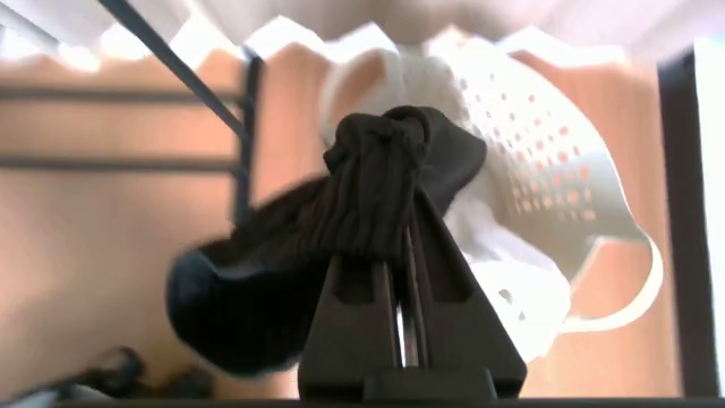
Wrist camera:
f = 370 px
How far is the surface at (x=128, y=226) from me, looking through this camera, in centimetres? 82.6 centimeters
What's the 3D distance the surface at (x=317, y=117) to the surface at (x=176, y=237), in centimetres? 42.2 centimeters
What's the camera depth reading for the surface at (x=40, y=160), in centimetres? 84.7 centimeters
Next, the distance between the surface at (x=128, y=226) and the surface at (x=160, y=389). Answer in centimetres. 35.7 centimeters
Compute the depth of the surface at (x=317, y=117) in camera coordinates. Answer in centimetres. 86.8 centimeters
what depth is the surface at (x=656, y=313) at
Answer in centimetres. 79.8 centimeters
